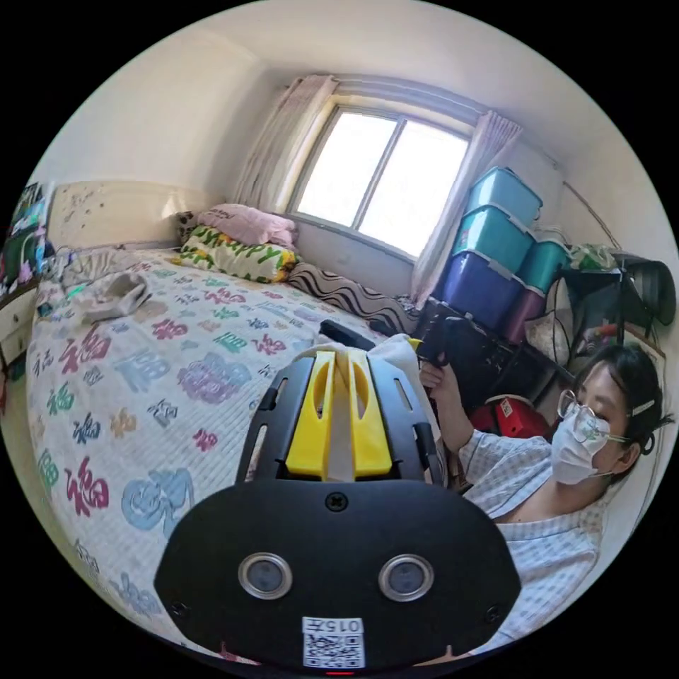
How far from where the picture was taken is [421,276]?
1.509m

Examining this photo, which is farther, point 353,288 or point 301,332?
point 353,288

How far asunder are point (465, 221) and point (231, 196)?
94.36 inches

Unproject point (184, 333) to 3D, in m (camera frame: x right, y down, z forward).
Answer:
(-0.571, -0.043, 0.576)

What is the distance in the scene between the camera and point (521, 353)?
904mm

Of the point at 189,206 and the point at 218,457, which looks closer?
the point at 218,457

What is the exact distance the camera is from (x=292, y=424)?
2.93 inches

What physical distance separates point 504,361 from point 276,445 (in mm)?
1394

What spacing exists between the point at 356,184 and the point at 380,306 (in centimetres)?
145.1

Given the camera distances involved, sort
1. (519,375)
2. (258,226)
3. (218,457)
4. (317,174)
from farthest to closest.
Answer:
(317,174), (258,226), (519,375), (218,457)

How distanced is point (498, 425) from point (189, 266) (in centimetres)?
225.8

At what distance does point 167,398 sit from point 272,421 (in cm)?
49.2

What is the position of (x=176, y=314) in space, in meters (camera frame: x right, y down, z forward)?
(-0.688, -0.128, 0.640)

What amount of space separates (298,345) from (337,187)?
6.519 ft

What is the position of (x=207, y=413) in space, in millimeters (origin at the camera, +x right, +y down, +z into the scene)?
(-319, 159, 386)

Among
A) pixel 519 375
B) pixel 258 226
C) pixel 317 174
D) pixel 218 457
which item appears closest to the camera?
pixel 218 457

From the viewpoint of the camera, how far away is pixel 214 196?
5.487 feet

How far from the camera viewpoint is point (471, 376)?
3.644ft

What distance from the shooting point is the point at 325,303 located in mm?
1548

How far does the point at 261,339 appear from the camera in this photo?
74.6cm

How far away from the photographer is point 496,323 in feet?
3.392

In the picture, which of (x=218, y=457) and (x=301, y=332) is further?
(x=301, y=332)

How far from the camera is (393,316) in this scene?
1487 millimetres
